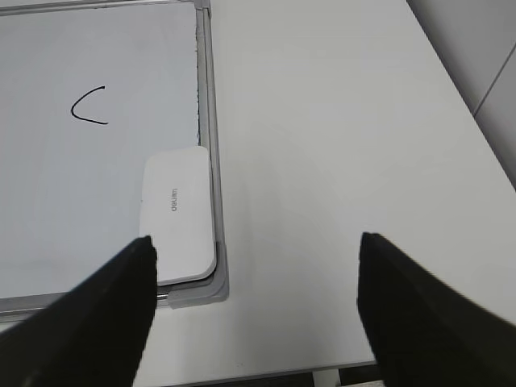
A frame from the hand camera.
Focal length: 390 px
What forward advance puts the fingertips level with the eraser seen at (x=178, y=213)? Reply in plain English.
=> Along where the gripper points, the separation between its tips and the eraser seen at (x=178, y=213) is 19.4 centimetres.
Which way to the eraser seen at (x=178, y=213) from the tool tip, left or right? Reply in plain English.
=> In the photo, the eraser seen at (x=178, y=213) is found to the left of the gripper.
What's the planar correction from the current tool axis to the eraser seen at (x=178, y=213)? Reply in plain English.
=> To center the eraser seen at (x=178, y=213) on the tool axis, the gripper moves 6.2 centimetres left and 9.1 centimetres down.
